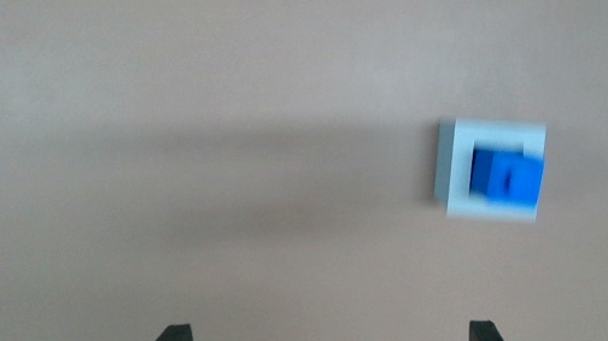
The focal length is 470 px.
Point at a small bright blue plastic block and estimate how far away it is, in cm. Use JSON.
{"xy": [506, 176], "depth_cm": 40.6}
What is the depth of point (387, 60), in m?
0.523
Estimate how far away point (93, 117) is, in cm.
52.0
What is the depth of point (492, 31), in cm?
52.2
